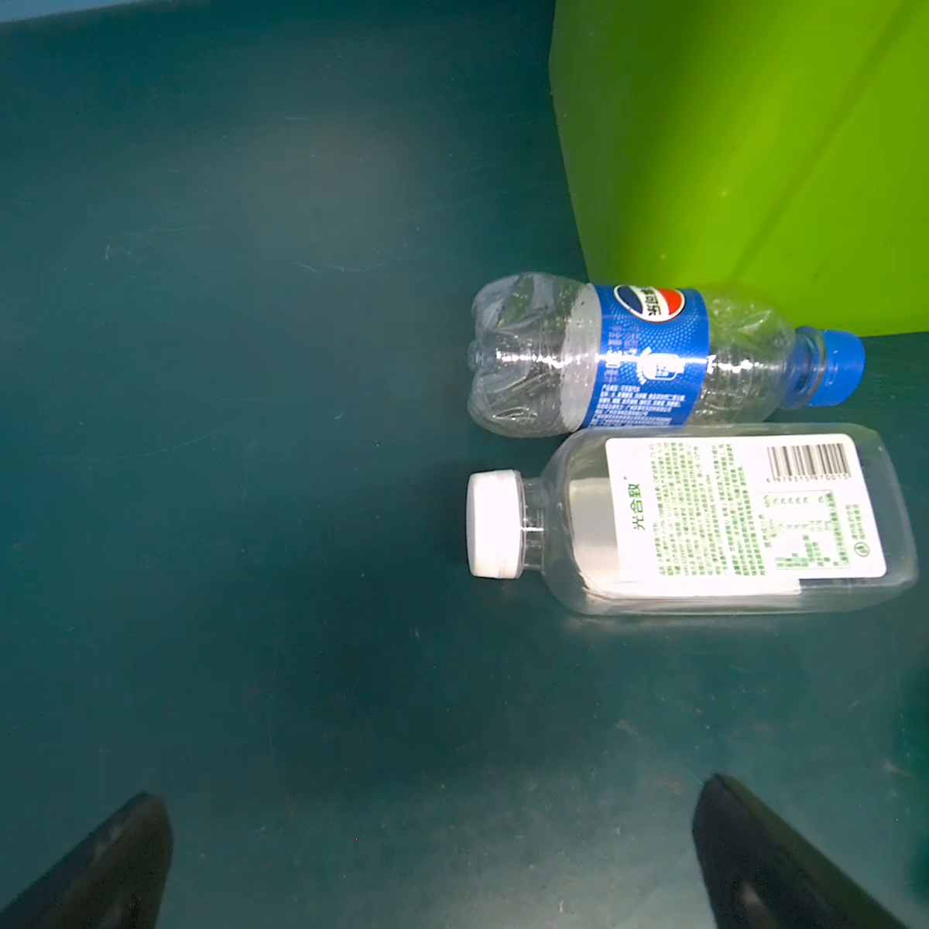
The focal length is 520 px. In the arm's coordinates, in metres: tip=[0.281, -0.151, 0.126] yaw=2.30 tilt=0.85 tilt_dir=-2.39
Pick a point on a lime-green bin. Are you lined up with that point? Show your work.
Lime-green bin: pixel (856, 161)
Spot straight below the gripper: (423, 764)
Gap right in the picture ≈ 0.138 m
Gap up in the picture ≈ 0.166 m
Picture right, in the arm's axes = (cos(yaw), sin(yaw)) = (cos(2.30), sin(2.30)) = (-0.666, 0.746)
Picture up, in the arm's axes = (-sin(yaw), cos(yaw)) = (-0.746, -0.666)
Move = gap right · picture right + gap up · picture up = 0.138 · (-0.666, 0.746) + 0.166 · (-0.746, -0.666) = (-0.216, -0.008) m
Goal = tip + move = (0.281, -0.151) + (-0.216, -0.008) = (0.065, -0.159) m
Distance to move = √((-0.216)² + (-0.008)²) = 0.216 m
Lined up (within 0.02 m)? 0.216 ≥ 0.02, so no
